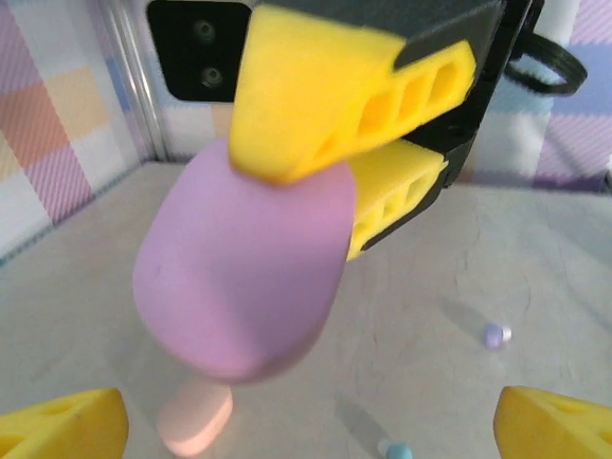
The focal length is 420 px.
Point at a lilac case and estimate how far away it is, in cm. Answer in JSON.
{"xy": [244, 275], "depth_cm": 7.9}
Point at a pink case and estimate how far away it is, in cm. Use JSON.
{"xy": [194, 416], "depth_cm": 29.0}
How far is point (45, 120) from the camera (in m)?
0.569
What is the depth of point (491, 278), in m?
0.417
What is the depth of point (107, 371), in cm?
35.8
